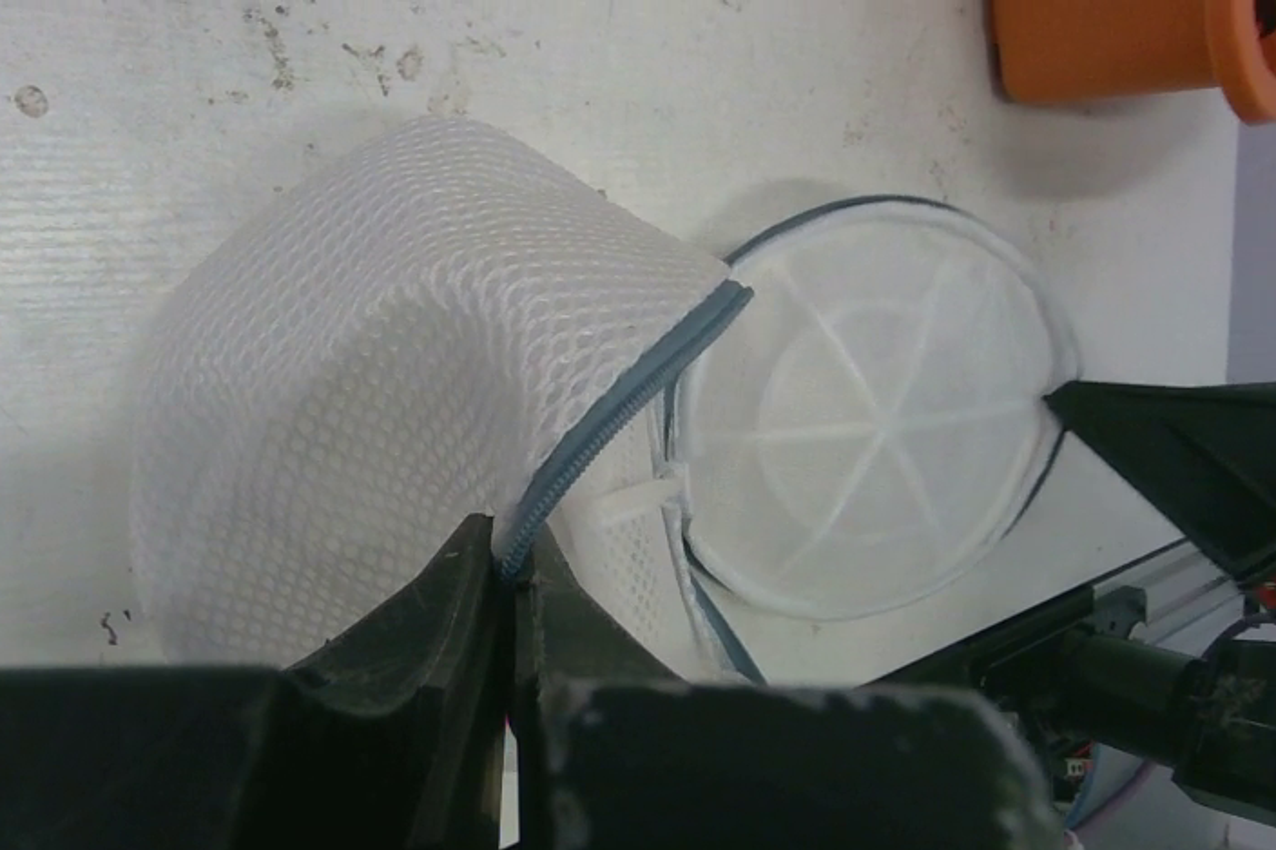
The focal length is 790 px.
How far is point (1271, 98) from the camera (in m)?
0.303
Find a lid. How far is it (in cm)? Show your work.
Location: (865, 439)
Endpoints: (788, 614), (951, 208)
Size in the image = √((951 − 788)² + (614 − 208)²) = 437 px
Physical size ≈ 18.6 cm
Distance from the camera = focal length × physical size ÷ size in the image = 790 × 18.6 ÷ 437 = 33.6 cm
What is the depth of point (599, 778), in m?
0.031
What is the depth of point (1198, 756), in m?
0.380
